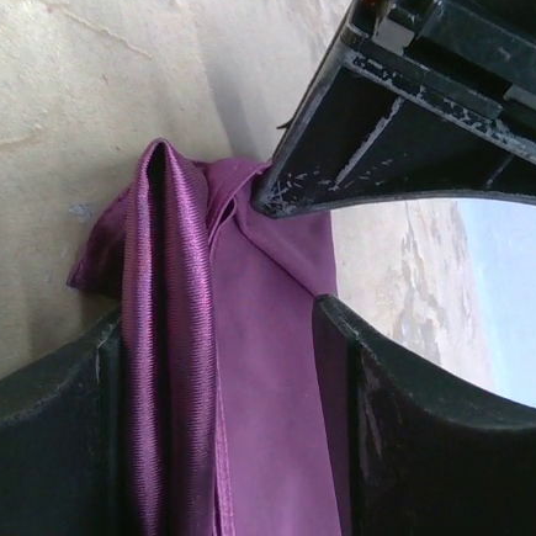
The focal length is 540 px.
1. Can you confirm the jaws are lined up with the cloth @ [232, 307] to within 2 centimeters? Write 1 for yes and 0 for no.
0
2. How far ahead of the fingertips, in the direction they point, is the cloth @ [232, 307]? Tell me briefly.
About 2.1 centimeters along the axis.
